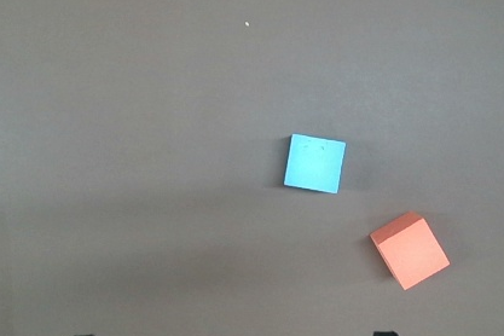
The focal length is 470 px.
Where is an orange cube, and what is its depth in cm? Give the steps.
Position in the image: (410, 252)
Endpoints: (385, 263), (434, 234)
Apparent span = sqrt((434 - 385)^2 + (263 - 234)^2) = 57 px
Actual span: about 6.4 cm
Depth = focal length * actual span / apparent span = 470 * 6.4 / 57 = 52.8 cm
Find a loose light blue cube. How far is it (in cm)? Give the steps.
Position in the image: (314, 163)
Endpoints: (287, 159), (342, 168)
Apparent span = sqrt((342 - 287)^2 + (168 - 159)^2) = 56 px
Actual span: about 6.3 cm
Depth = focal length * actual span / apparent span = 470 * 6.3 / 56 = 52.9 cm
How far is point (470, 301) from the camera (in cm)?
59.1
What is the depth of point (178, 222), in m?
0.595
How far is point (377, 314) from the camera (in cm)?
59.6
